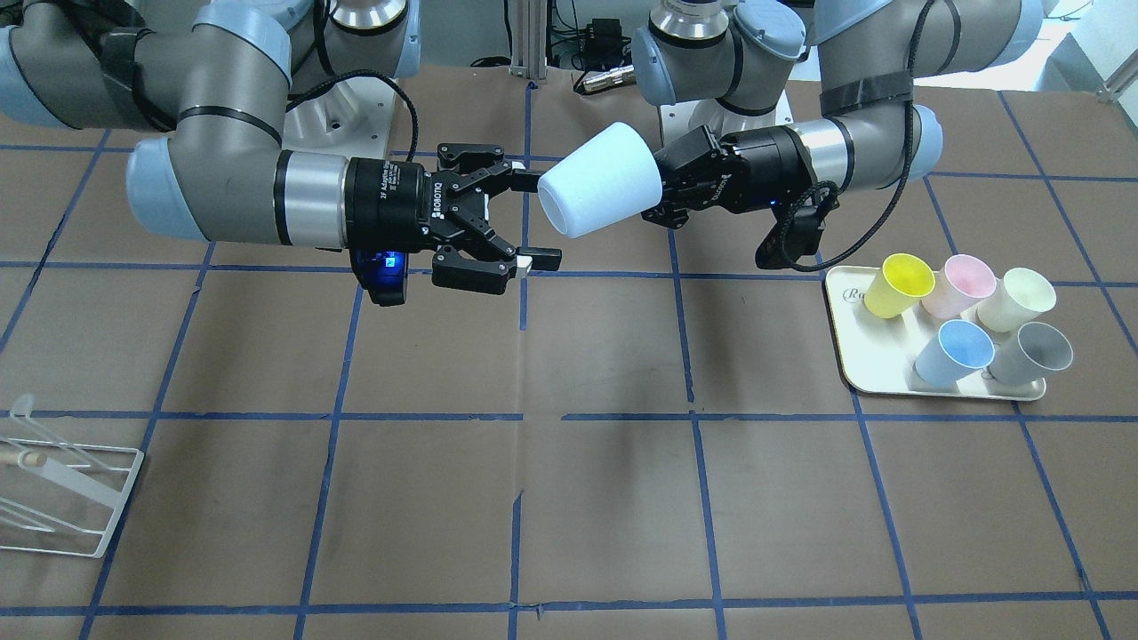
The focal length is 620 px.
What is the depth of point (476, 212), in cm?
51.6
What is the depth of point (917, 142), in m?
0.58
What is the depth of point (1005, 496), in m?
0.83
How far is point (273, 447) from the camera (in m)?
0.82
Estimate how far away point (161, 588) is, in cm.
72.1
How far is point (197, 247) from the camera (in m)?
0.97
